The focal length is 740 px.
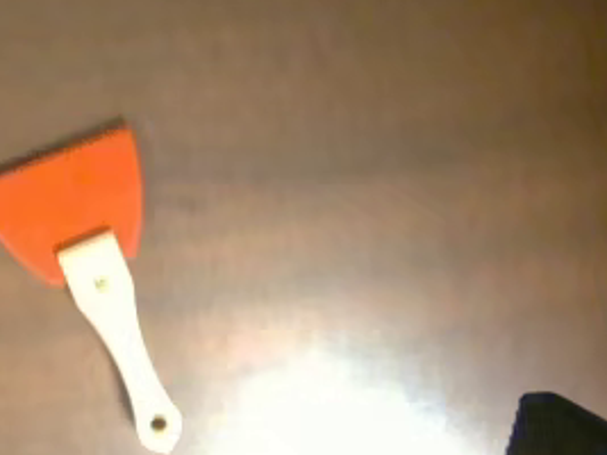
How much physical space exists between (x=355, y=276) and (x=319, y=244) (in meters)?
0.031

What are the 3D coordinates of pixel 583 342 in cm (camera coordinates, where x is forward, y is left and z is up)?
(53.8, -17.7, -7.3)

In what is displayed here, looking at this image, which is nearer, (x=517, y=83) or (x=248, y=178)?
(x=248, y=178)

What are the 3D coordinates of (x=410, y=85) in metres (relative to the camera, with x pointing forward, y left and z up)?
(0.479, -0.065, 0.090)

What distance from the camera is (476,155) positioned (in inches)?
19.64

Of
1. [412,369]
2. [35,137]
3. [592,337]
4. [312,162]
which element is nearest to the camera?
[35,137]

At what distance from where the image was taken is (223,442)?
457mm

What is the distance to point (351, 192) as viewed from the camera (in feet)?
1.545

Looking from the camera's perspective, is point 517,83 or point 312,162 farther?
point 517,83

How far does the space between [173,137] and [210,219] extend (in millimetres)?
53

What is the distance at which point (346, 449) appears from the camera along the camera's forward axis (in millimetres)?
485

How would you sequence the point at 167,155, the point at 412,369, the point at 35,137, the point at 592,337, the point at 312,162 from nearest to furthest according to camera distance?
the point at 35,137
the point at 167,155
the point at 312,162
the point at 412,369
the point at 592,337

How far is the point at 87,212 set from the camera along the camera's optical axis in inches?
16.10

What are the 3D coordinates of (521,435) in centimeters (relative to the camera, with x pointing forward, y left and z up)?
(10.4, -2.7, -2.6)

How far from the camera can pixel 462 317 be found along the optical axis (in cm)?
50.5

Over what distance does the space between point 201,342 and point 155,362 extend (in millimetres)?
30

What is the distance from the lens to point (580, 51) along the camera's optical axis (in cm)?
51.9

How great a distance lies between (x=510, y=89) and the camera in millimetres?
503

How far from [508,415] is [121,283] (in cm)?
26.9

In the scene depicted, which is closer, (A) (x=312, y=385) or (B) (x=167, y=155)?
(B) (x=167, y=155)

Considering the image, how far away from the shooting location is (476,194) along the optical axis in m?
0.501

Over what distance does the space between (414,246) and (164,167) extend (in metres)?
0.167

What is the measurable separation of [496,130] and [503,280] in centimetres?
9.6
